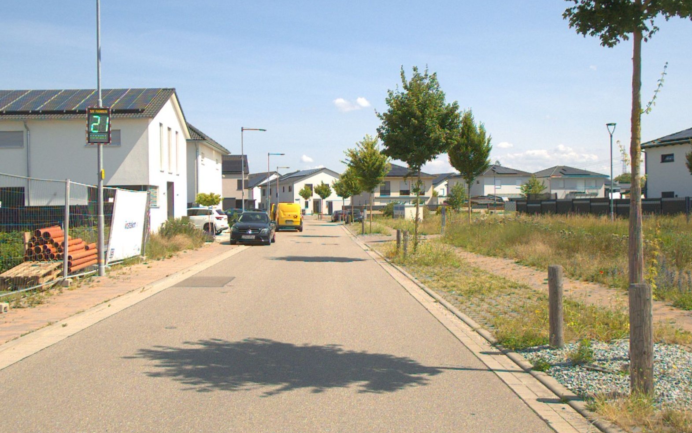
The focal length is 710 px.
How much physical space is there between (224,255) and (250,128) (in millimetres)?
21506

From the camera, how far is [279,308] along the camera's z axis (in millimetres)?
11190

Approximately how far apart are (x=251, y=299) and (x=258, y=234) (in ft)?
62.9

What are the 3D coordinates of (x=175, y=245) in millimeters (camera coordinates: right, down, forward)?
(-6049, 988, 25150)

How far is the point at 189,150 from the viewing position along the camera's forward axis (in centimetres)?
4732

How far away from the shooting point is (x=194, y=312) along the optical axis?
1066cm

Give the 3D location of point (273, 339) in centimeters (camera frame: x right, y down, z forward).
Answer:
(-87, 140, 849)

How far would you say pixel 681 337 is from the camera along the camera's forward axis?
26.1 ft

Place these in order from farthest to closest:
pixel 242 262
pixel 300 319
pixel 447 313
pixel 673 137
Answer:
pixel 673 137
pixel 242 262
pixel 447 313
pixel 300 319

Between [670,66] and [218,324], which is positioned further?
[218,324]

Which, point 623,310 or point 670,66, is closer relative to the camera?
point 670,66

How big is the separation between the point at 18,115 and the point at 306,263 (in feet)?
64.2

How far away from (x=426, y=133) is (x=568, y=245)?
5975mm

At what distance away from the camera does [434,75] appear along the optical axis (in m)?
22.7

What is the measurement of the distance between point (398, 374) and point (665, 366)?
92.9 inches

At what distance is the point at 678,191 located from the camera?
2325 inches

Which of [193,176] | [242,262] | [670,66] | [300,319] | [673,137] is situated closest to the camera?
[670,66]

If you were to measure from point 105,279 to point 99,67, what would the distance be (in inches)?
181

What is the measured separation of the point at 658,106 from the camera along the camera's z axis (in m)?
6.80

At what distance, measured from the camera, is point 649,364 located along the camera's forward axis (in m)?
5.74

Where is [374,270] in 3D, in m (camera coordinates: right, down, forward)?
(0.74, 1.33, 18.51)

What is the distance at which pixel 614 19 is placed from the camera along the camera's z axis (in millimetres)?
6974

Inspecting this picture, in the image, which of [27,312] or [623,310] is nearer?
[623,310]
